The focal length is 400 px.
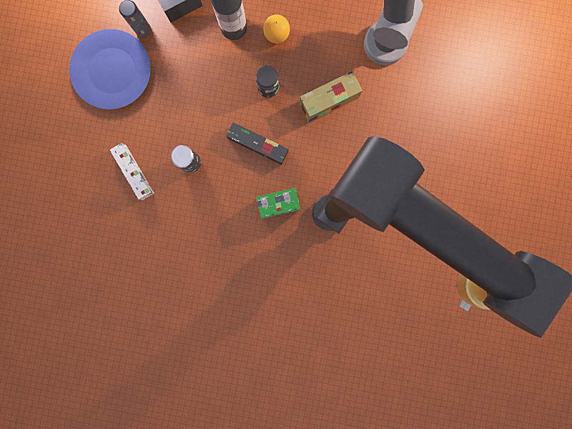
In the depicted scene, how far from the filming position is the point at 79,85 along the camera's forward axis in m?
1.290

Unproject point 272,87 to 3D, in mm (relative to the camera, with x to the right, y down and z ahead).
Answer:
(-40, -388, 1220)

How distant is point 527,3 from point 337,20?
62.8cm

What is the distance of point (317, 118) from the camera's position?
1.298m

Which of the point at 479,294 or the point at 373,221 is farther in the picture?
the point at 479,294

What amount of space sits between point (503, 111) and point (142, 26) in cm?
118.8

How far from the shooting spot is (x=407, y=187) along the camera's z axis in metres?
0.509

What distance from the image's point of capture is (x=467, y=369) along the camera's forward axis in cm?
127.6

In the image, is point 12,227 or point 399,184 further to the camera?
point 12,227

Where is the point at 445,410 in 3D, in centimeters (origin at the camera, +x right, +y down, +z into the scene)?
(51.0, 62.4, 127.2)

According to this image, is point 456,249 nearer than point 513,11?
Yes

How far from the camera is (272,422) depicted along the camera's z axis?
1272mm

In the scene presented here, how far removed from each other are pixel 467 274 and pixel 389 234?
2.392 feet

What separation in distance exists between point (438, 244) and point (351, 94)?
806 mm

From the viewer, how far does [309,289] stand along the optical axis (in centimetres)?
128.4

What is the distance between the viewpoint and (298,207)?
4.000ft

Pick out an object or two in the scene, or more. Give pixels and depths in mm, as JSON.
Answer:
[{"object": "box", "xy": [330, 96], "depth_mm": 1230}, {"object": "can", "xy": [185, 159], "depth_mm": 1175}]

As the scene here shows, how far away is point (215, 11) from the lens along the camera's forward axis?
1166mm
